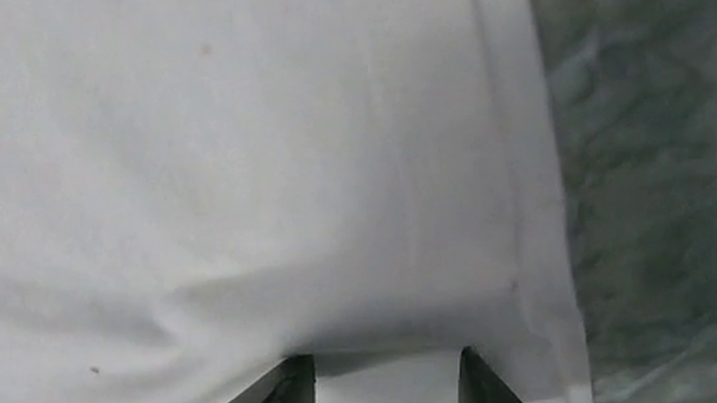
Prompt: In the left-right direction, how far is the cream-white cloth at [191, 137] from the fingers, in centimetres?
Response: Just about 4 cm to the left.

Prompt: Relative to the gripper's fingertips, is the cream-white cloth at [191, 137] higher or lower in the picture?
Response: The cream-white cloth at [191, 137] is higher in the picture.

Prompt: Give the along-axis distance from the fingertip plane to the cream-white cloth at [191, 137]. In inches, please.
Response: Approximately 1 in.

